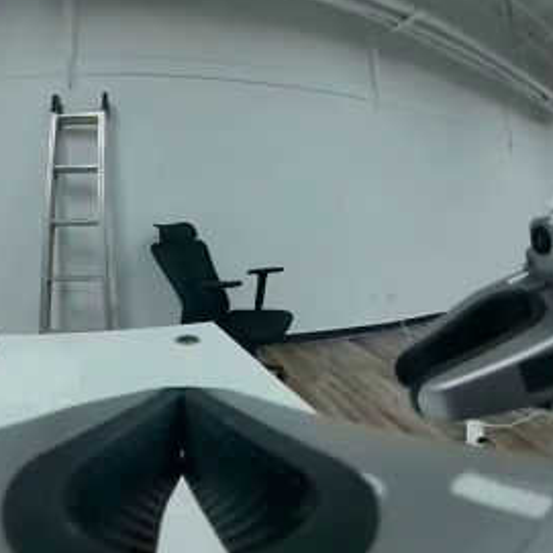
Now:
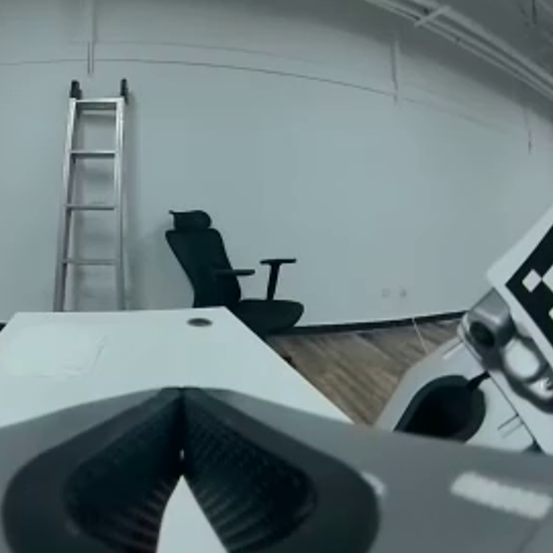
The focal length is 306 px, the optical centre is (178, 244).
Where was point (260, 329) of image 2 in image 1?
[249, 341]
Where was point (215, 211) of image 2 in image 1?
[199, 223]
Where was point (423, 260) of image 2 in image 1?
[409, 262]
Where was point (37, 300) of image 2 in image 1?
[23, 319]
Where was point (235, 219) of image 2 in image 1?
[220, 229]
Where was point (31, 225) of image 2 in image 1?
[15, 242]
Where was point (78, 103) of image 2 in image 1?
[59, 117]
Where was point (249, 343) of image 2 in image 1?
[239, 356]
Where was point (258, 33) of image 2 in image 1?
[237, 44]
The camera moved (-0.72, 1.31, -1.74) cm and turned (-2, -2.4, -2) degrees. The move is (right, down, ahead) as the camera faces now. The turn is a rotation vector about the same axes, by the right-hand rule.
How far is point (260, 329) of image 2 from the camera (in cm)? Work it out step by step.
Same point in image 1: (249, 341)
Lens distortion: small
With the camera's turn undone = (249, 341) rotated by (2, 2.4, 2) degrees = (259, 333)
Disparity in y = 333 − 329 = 4 px, too small to triangulate
Estimated depth ≈ 150.9 cm
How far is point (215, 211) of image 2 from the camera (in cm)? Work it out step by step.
Same point in image 1: (199, 223)
Lens distortion: small
With the camera's turn undone = (199, 223) rotated by (2, 2.4, 2) degrees = (213, 213)
Disparity in x = 213 − 215 = -2 px, too small to triangulate
Estimated depth ≈ 211.0 cm
